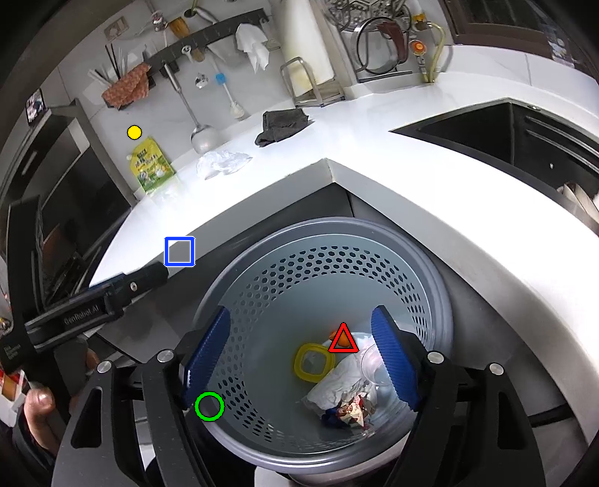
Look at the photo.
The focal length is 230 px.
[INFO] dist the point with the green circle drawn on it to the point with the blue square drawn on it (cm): 18.2
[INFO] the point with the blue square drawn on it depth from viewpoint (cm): 25.8
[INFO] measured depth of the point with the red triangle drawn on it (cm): 40.9
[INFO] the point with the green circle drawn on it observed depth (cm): 17.3
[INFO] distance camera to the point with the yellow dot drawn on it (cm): 55.6
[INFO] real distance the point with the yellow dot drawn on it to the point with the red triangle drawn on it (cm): 88.7
